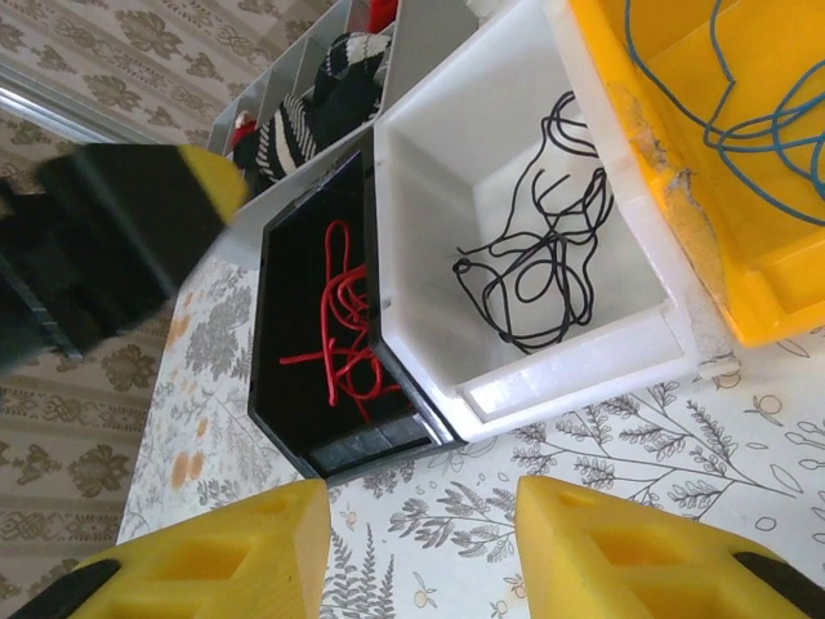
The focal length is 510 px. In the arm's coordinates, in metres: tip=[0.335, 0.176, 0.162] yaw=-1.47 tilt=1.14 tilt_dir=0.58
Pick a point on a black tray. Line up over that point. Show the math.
Black tray: pixel (328, 441)
Spot straight below the gripper: (701, 536)
Offset right in the picture: about -0.168 m
Offset up in the picture: about 0.059 m
Picture right, in the arm's axes = (cos(yaw), sin(yaw)) = (cos(-1.47), sin(-1.47)) = (0.101, -0.995)
Picture up, in the arm's axes = (-sin(yaw), cos(yaw)) = (0.995, 0.101)
Move = offset right * picture right + offset up * picture up = -0.168 * (0.101, -0.995) + 0.059 * (0.995, 0.101) = (0.042, 0.173) m
Goal = tip + move = (0.335, 0.176) + (0.042, 0.173) = (0.377, 0.349) m
Distance to move = sqrt(0.042^2 + 0.173^2) = 0.178 m
Lined up before the move (within 0.02 m)? 0.178 >= 0.02, so no
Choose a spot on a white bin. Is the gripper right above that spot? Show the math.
White bin: pixel (456, 142)
Spot straight below the gripper: (701, 536)
Offset right in the picture: about -0.057 m
Offset up in the picture: about 0.206 m
Picture right, in the arm's axes = (cos(yaw), sin(yaw)) = (cos(-1.47), sin(-1.47)) = (0.101, -0.995)
Picture up, in the arm's axes = (-sin(yaw), cos(yaw)) = (0.995, 0.101)
Move = offset right * picture right + offset up * picture up = -0.057 * (0.101, -0.995) + 0.206 * (0.995, 0.101) = (0.199, 0.078) m
Goal = tip + move = (0.335, 0.176) + (0.199, 0.078) = (0.534, 0.254) m
Distance to move = sqrt(0.199^2 + 0.078^2) = 0.214 m
Lined up (within 0.02 m)? 0.214 >= 0.02, so no
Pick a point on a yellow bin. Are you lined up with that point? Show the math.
Yellow bin: pixel (705, 216)
Spot straight below the gripper: (701, 536)
Offset right in the picture: about 0.047 m
Offset up in the picture: about 0.088 m
Picture right, in the arm's axes = (cos(yaw), sin(yaw)) = (cos(-1.47), sin(-1.47)) = (0.101, -0.995)
Picture up, in the arm's axes = (-sin(yaw), cos(yaw)) = (0.995, 0.101)
Move = offset right * picture right + offset up * picture up = 0.047 * (0.101, -0.995) + 0.088 * (0.995, 0.101) = (0.092, -0.038) m
Goal = tip + move = (0.335, 0.176) + (0.092, -0.038) = (0.427, 0.138) m
Distance to move = sqrt(0.092^2 + (-0.038)^2) = 0.100 m
Lined up (within 0.02 m)? 0.100 >= 0.02, so no
